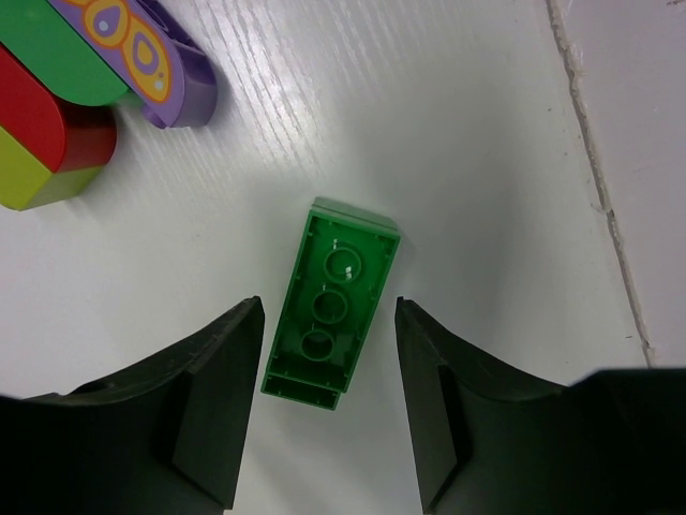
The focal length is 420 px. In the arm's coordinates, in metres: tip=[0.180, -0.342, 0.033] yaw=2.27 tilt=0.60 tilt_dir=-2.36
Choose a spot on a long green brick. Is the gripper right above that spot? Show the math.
Long green brick: at (348, 246)
Spot straight below the gripper: (329, 305)
Gap right in the image ≈ 0.007 m
Gap up in the image ≈ 0.023 m
Image right, in the arm's axes = (cos(yaw), sin(yaw)) = (cos(2.27), sin(2.27)) = (-0.644, 0.765)
Image up, in the arm's axes = (-sin(yaw), cos(yaw)) = (-0.765, -0.644)
Move = gap right × image right + gap up × image up = 0.007 × (-0.644, 0.765) + 0.023 × (-0.765, -0.644) = (-0.022, -0.009) m
Target = tip + move = (0.180, -0.342) + (-0.022, -0.009) = (0.158, -0.351) m
Distance to move = √((-0.022)² + (-0.009)²) = 0.024 m
Lined up (within 0.02 m)? 0.024 ≥ 0.02, so no
